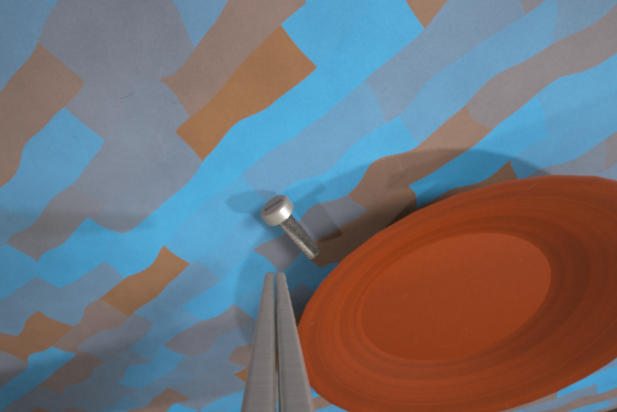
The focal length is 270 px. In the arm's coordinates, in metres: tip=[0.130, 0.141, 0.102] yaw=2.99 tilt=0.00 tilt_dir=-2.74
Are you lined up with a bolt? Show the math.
Bolt: pixel (280, 214)
Where the gripper would land: (273, 219)
Gap right in the image ≈ 0.003 m
Gap up in the image ≈ 0.013 m
Image right, in the arm's axes = (cos(yaw), sin(yaw)) = (cos(2.99), sin(2.99)) = (-0.989, 0.151)
Image up, in the arm's axes = (-sin(yaw), cos(yaw)) = (-0.151, -0.989)
Move = gap right × image right + gap up × image up = 0.003 × (-0.989, 0.151) + 0.013 × (-0.151, -0.989) = (-0.005, -0.012) m
New position = tip + move = (0.130, 0.141) + (-0.005, -0.012) = (0.125, 0.129) m
Distance to move = √((-0.005)² + (-0.012)²) = 0.013 m
Lined up (within 0.02 m)? 0.013 < 0.02, so yes
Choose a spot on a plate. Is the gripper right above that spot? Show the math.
Plate: pixel (487, 299)
Where the gripper would land: (273, 219)
Gap right in the image ≈ 0.132 m
Gap up in the image ≈ -0.059 m
Image right, in the arm's axes = (cos(yaw), sin(yaw)) = (cos(2.99), sin(2.99)) = (-0.989, 0.151)
Image up, in the arm's axes = (-sin(yaw), cos(yaw)) = (-0.151, -0.989)
Move = gap right × image right + gap up × image up = 0.132 × (-0.989, 0.151) + (-0.059) × (-0.151, -0.989) = (-0.122, 0.078) m
New position = tip + move = (0.130, 0.141) + (-0.122, 0.078) = (0.008, 0.219) m
Distance to move = √((-0.122)² + 0.078²) = 0.145 m
Lined up (within 0.02 m)? 0.145 ≥ 0.02, so no
